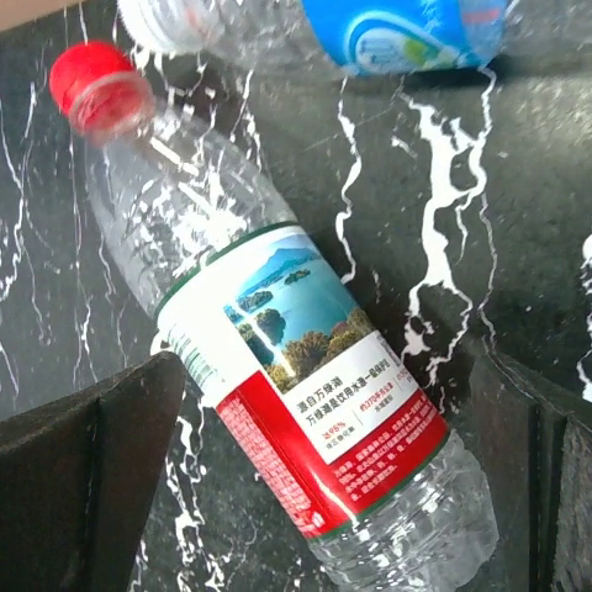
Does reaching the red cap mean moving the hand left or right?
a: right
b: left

b

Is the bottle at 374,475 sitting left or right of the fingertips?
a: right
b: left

a

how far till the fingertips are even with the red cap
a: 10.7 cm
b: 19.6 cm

a

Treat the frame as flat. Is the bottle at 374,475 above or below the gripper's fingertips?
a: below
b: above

a

